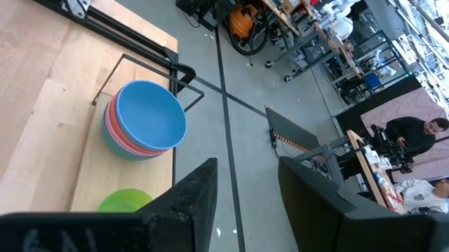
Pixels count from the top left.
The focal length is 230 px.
**Question:** Is the green bowl at (127, 199) less than 20 cm away from the gripper tips or not? Reply YES or NO.
**Answer:** NO.

**Question:** From the tips of the fingers, how far forward along the approach axis is the pink bowl at (113, 134)?
**Answer:** 27.7 cm from the fingertips.

**Question:** Operator question: is the pink bowl at (113, 134) on the right of the gripper? Reply YES or NO.
**Answer:** NO.

